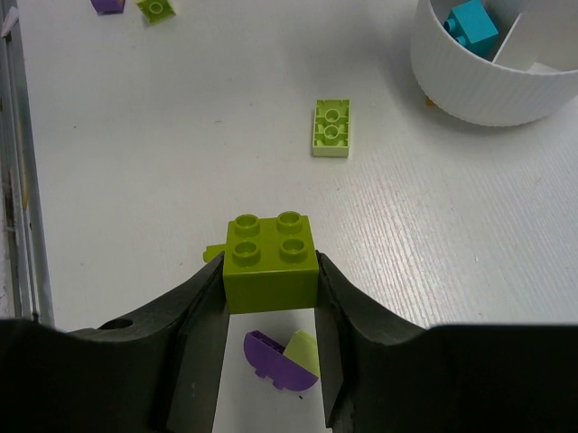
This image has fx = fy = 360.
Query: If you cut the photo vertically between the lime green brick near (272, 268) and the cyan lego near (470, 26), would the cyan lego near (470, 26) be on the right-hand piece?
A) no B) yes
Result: B
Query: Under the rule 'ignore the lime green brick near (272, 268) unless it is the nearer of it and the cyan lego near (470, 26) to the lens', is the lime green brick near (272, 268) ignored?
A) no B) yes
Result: A
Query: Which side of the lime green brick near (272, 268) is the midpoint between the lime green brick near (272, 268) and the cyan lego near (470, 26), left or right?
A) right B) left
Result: A
